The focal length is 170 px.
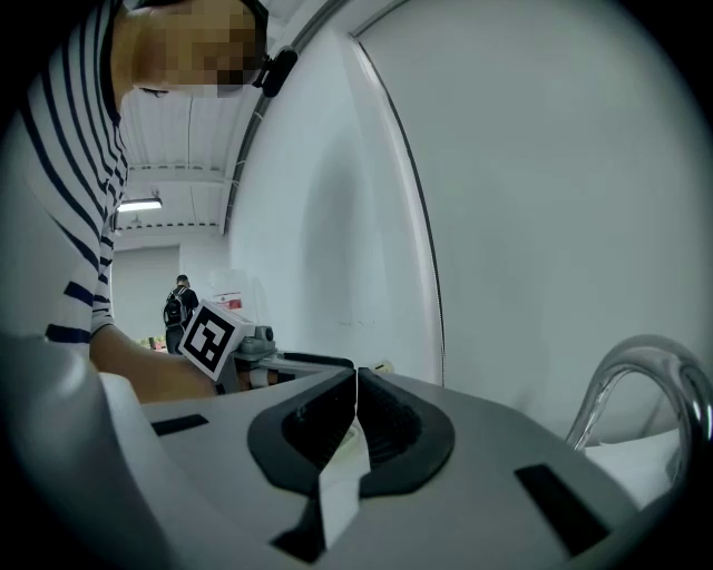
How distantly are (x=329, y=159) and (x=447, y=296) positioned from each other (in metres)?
0.42

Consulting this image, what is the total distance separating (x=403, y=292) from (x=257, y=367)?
0.823 feet

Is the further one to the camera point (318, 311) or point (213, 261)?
point (213, 261)

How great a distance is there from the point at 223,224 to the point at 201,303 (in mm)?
3661

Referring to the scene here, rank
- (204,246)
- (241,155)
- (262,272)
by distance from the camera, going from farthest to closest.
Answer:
(204,246)
(241,155)
(262,272)

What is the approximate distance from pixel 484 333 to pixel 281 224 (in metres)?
0.70

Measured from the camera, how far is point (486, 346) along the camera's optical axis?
0.28 m

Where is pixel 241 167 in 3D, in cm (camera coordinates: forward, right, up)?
(152.9, -139.2, 141.5)

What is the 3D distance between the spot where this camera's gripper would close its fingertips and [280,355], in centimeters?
14.4

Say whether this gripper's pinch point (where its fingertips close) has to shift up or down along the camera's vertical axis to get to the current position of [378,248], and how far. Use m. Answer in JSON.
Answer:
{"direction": "up", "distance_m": 0.114}

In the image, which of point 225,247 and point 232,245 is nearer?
point 232,245

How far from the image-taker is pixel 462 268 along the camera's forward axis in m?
0.31

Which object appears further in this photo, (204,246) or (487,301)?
(204,246)

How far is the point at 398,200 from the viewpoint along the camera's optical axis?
1.077ft

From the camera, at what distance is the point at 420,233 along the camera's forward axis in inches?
14.33

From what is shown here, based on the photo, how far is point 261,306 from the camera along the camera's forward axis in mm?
905

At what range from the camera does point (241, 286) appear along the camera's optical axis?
923mm

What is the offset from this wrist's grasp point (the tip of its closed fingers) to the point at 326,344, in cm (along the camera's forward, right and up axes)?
(31.2, -7.2, -9.9)

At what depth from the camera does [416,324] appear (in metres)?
0.33

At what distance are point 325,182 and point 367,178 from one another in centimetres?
14.0

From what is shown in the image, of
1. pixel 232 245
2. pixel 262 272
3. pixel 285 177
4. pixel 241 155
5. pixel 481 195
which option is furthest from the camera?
pixel 232 245

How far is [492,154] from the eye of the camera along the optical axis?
233mm

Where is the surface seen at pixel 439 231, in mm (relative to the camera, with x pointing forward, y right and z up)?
(341, 180, 121)

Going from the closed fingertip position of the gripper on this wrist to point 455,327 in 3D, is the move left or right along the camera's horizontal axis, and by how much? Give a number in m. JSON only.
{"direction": "right", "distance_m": 0.218}

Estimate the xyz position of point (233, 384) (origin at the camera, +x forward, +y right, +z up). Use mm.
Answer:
(135, -127, -102)

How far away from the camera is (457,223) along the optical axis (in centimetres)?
31.1

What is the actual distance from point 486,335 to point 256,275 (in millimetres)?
1105
